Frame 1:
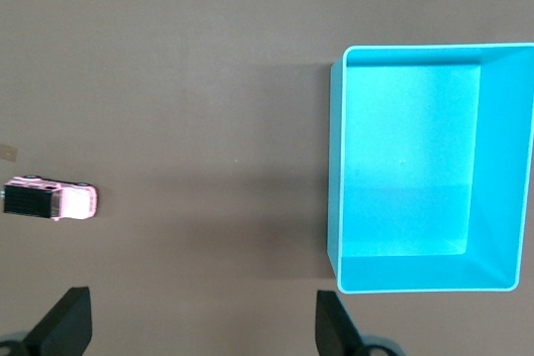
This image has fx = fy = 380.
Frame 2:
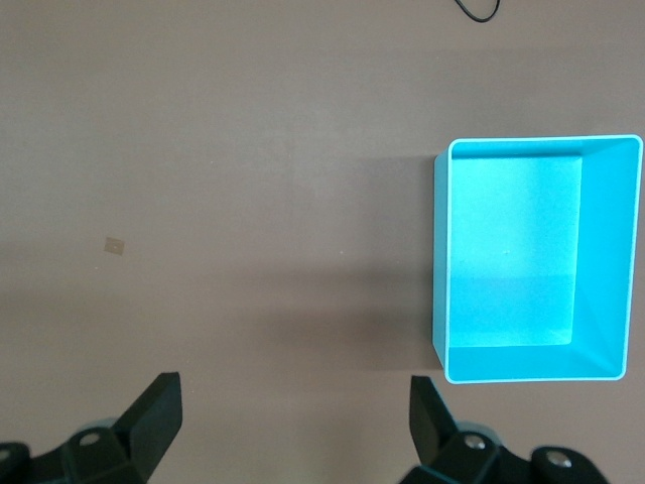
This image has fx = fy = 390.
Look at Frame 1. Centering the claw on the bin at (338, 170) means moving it 15 cm to the right and 1 cm up.
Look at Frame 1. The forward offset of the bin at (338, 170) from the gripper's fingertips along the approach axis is 34 cm.
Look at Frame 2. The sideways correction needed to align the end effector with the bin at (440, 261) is 18 cm to the right.
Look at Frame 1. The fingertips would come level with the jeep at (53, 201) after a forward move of 36 cm.
